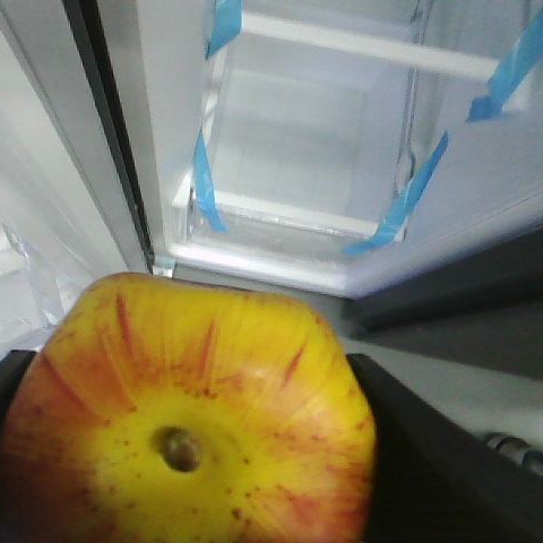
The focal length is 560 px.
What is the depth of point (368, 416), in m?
0.096
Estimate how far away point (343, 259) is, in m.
0.912
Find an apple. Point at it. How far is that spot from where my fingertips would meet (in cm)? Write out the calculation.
Where the fingertips would meet: at (191, 392), depth ≈ 12.0 cm
Apple: at (184, 412), depth ≈ 9.0 cm
Forward = object depth − fingertip depth = 9.0 − 12.0 = -3.0 cm
Right of the fingertips ≈ -0.1 cm
Down from the fingertips ≈ -0.4 cm
Total distance = √(forward² + right² + down²) = √((-3.0)² + (-0.1)² + (-0.4)²) = 3.0 cm
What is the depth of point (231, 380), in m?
0.091
